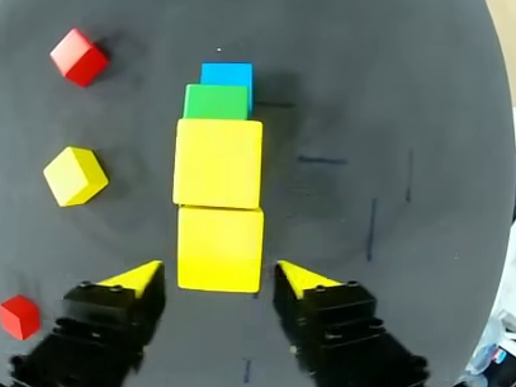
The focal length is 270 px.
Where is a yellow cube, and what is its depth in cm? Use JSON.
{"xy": [218, 240], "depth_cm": 9.1}
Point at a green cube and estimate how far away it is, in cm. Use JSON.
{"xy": [204, 100], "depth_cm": 12.3}
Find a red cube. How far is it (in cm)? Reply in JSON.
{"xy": [77, 60], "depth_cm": 15.9}
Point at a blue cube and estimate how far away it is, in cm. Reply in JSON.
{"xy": [238, 75], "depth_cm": 15.0}
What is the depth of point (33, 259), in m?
0.18
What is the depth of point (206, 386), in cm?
17.6
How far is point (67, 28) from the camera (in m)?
0.19
